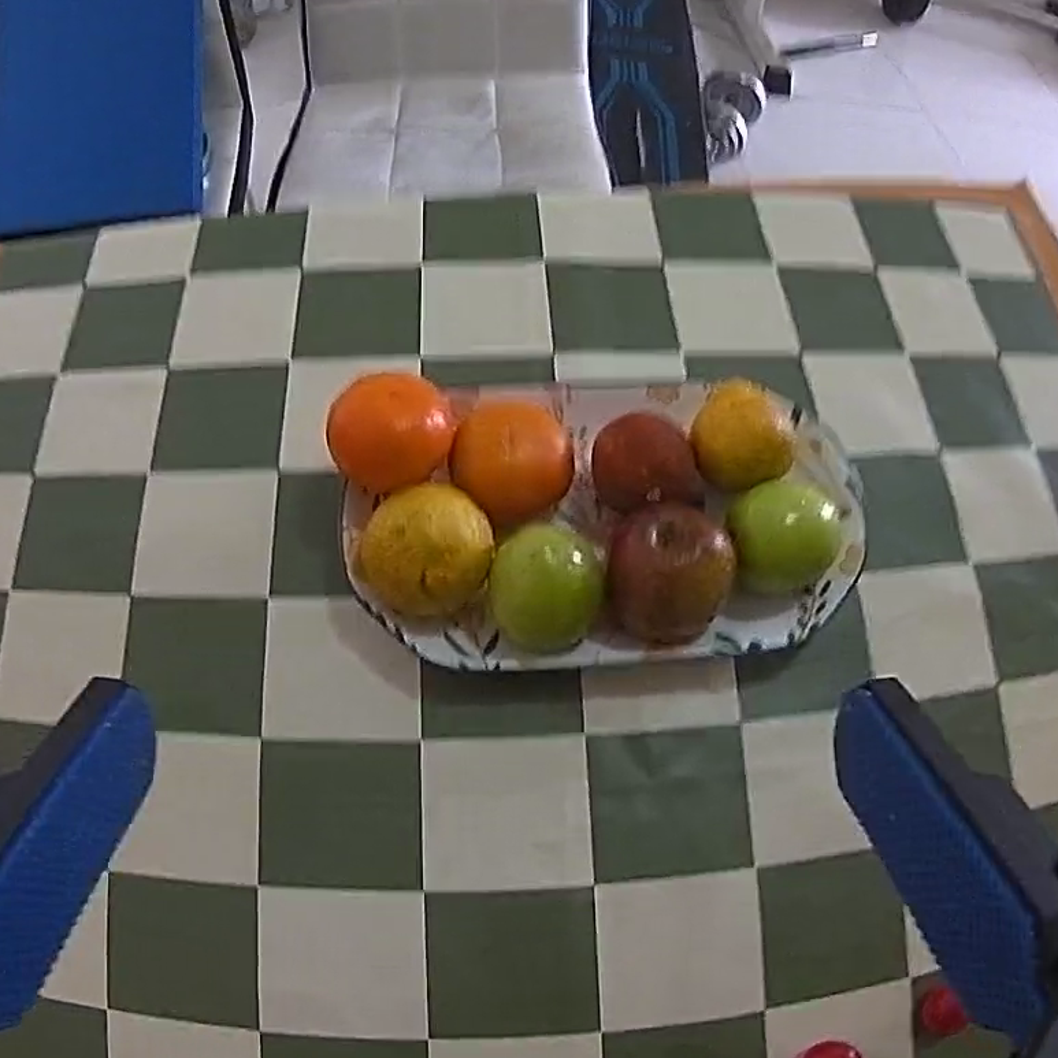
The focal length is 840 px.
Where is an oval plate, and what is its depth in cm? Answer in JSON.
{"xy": [752, 624], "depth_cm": 39.8}
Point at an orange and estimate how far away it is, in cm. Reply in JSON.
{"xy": [386, 433], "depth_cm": 39.0}
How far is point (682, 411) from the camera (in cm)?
45.7
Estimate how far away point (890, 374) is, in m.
0.495
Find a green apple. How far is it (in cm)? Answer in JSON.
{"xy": [546, 575], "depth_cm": 36.5}
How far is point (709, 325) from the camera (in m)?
0.513
